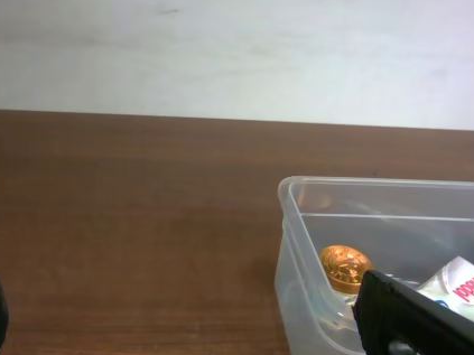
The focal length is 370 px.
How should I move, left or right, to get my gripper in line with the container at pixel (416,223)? Right
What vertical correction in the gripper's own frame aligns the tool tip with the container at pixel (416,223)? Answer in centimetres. Down by 9.6 cm
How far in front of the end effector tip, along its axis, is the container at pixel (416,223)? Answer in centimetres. About 16.7 cm
